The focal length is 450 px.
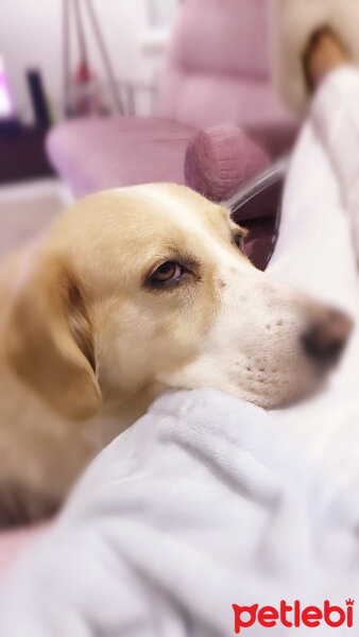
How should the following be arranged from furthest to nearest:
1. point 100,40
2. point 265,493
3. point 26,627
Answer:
1. point 100,40
2. point 265,493
3. point 26,627

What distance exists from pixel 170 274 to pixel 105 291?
58mm

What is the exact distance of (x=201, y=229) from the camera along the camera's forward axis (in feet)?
1.30

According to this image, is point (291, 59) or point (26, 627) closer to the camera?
point (26, 627)

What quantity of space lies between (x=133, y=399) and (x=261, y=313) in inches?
5.1

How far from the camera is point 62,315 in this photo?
1.10 ft

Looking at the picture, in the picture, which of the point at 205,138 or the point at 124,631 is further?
the point at 205,138

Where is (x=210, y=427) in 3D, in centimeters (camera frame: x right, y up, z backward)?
(2, -7, -30)

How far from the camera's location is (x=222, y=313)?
38 centimetres

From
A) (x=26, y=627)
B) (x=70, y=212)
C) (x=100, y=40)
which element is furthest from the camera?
(x=100, y=40)

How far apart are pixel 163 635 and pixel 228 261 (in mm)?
277

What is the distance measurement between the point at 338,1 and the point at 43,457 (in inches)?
17.1

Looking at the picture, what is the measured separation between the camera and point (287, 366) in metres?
0.36

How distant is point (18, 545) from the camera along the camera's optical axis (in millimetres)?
275

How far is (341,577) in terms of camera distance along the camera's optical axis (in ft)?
0.74

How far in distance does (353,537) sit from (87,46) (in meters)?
0.50

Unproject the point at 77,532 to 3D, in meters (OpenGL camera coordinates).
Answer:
(-0.06, -0.12, -0.25)

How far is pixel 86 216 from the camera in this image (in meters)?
0.35

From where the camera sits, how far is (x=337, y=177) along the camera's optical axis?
42cm

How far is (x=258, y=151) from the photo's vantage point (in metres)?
0.40

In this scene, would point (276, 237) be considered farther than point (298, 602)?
Yes

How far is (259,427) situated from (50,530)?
0.14 meters

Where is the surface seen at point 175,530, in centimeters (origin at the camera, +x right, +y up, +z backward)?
(0, -12, -25)
